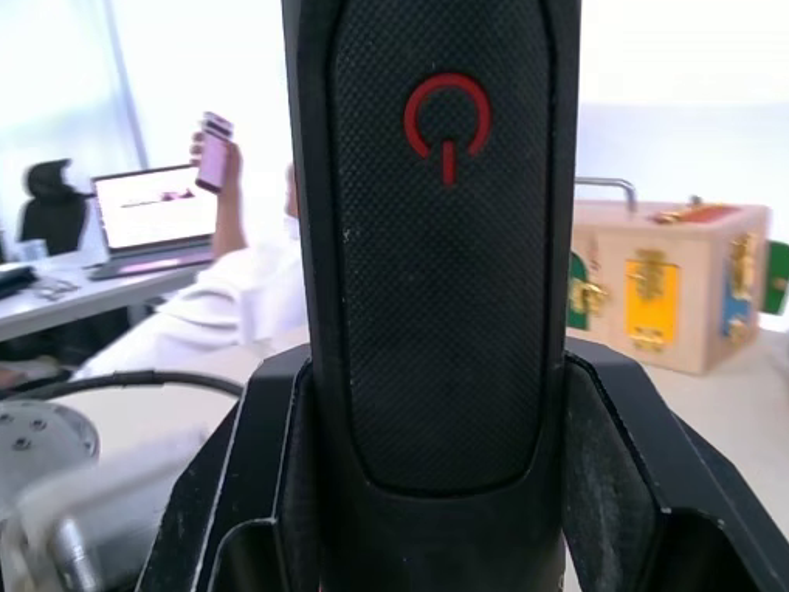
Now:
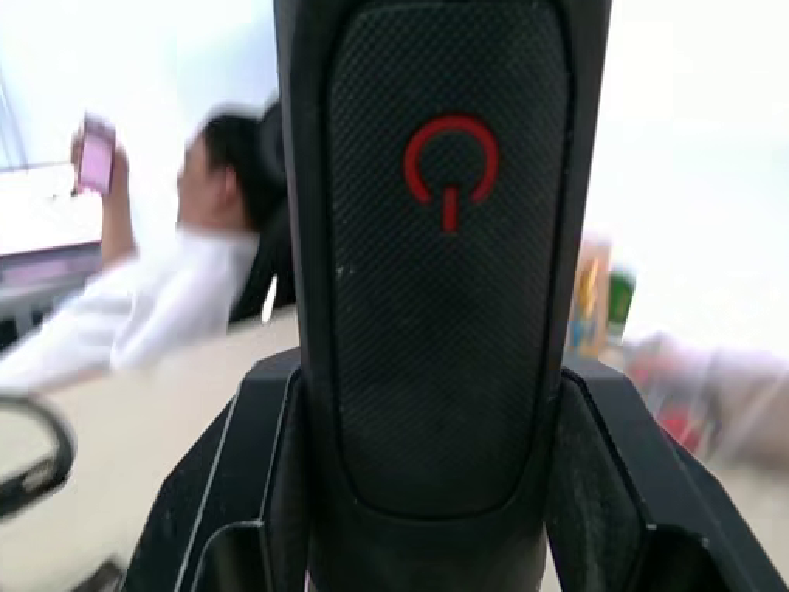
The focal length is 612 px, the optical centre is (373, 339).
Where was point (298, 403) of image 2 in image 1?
on the gripper
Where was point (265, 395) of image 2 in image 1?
on the gripper
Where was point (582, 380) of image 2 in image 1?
on the gripper
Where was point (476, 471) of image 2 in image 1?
on the gripper
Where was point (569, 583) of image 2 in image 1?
on the gripper
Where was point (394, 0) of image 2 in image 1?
on the gripper
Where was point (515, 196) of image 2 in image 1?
on the gripper
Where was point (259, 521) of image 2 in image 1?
on the gripper
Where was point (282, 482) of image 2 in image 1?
on the gripper
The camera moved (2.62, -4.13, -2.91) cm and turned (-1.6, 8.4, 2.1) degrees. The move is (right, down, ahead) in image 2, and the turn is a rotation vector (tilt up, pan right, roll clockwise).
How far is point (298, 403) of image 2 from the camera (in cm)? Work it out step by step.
Match in image 1: it moves with the camera, so can't triangulate
Estimated depth: about 7.8 cm
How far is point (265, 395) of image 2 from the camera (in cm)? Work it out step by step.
Match in image 1: it moves with the camera, so can't triangulate
Estimated depth: about 7.6 cm
